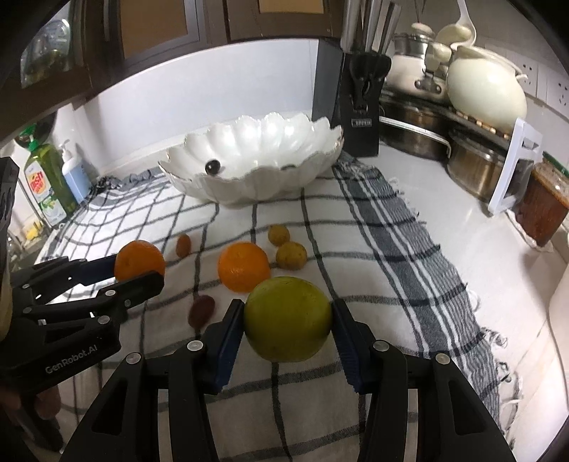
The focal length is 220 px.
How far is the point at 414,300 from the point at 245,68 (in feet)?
1.694

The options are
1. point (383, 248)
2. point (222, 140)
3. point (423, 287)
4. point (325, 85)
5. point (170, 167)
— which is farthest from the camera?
point (222, 140)

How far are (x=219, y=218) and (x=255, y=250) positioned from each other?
11.3cm

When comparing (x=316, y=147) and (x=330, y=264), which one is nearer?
(x=330, y=264)

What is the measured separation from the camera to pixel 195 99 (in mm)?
377

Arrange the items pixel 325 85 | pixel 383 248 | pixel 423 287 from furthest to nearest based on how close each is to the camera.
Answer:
pixel 325 85, pixel 383 248, pixel 423 287

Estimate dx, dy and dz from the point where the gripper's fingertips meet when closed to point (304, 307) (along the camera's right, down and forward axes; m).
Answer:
(0.007, -0.007, -0.028)

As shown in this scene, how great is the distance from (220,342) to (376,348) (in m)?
0.063

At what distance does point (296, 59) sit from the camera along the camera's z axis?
1.194ft

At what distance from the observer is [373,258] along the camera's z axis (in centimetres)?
20.6

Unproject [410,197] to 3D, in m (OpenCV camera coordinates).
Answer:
(0.179, -0.069, 0.280)

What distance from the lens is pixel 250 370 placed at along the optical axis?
0.461 ft

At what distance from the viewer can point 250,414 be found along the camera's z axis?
0.115 meters

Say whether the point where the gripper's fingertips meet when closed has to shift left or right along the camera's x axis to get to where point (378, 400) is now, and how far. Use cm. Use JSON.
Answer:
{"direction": "right", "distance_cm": 2.6}

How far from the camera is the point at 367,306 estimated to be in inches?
6.70

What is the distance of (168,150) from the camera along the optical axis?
30.5 centimetres

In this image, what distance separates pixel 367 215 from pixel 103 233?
419 mm

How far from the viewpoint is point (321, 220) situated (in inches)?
9.93

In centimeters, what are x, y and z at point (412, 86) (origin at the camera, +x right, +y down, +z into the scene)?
(24.5, -31.1, 29.6)

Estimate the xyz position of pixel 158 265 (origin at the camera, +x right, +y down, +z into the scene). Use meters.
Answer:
(-0.099, 0.016, 0.148)

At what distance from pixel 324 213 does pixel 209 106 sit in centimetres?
37.8

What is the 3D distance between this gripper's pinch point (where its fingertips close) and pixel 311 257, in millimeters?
91

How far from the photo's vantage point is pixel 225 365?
7.6 cm

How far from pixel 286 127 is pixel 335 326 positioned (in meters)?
0.395

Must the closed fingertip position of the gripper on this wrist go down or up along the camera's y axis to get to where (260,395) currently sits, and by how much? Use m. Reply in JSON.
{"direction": "down", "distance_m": 0.069}

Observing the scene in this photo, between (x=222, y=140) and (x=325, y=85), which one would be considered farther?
(x=222, y=140)

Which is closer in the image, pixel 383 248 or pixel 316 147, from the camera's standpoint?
pixel 383 248
